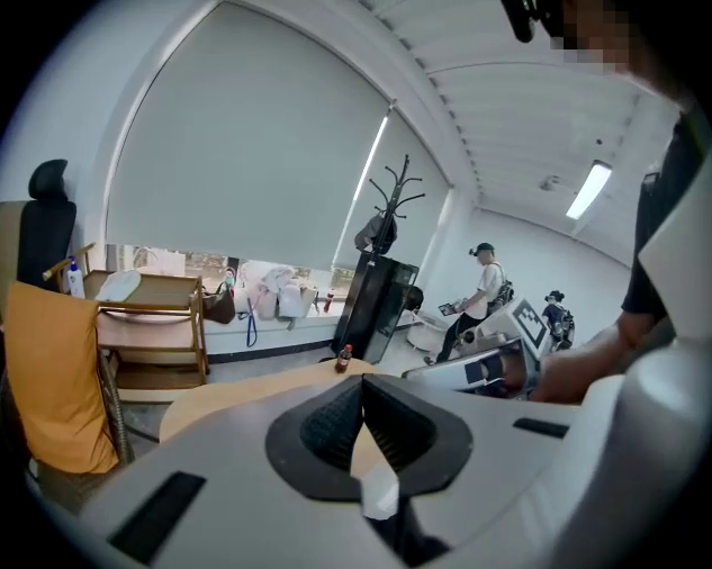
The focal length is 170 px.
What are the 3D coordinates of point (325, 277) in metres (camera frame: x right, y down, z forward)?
(-0.314, -0.076, 1.737)

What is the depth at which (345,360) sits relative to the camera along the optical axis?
77.4cm

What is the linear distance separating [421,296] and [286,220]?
2.126 meters

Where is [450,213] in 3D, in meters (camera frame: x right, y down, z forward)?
(1.546, -1.183, 2.463)

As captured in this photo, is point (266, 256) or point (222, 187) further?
point (266, 256)

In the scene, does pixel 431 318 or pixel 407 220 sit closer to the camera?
pixel 407 220

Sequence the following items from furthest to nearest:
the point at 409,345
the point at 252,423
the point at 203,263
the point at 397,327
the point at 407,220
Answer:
1. the point at 397,327
2. the point at 409,345
3. the point at 407,220
4. the point at 203,263
5. the point at 252,423

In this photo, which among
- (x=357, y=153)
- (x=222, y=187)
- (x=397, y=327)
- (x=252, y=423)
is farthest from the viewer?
(x=397, y=327)

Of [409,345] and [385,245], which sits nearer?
[385,245]

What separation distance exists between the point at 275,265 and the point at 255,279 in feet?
0.595

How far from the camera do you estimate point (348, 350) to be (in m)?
0.779

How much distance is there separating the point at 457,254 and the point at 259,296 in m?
3.447

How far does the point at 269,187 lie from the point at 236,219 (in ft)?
1.003

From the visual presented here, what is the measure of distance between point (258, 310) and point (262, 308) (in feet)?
0.133

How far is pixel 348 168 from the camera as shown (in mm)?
1278

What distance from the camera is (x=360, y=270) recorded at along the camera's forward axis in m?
1.364

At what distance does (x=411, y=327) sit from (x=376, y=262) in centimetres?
171.9

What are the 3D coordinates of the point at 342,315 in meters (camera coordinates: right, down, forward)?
(-0.124, 0.285, 1.537)

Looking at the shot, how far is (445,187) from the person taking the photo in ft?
7.695

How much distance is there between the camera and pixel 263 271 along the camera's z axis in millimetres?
1131

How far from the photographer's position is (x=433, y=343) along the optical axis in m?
2.274

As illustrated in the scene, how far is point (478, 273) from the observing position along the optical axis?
2.861 m

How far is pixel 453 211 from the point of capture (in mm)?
2425
